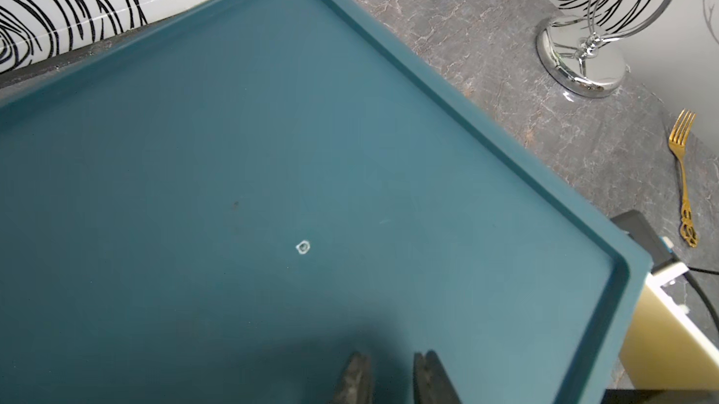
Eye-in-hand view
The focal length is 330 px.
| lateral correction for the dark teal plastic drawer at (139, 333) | Left by 7.3 cm. |
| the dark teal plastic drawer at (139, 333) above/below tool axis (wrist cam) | Up by 0.8 cm. |
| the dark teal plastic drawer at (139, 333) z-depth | 9.4 cm. |
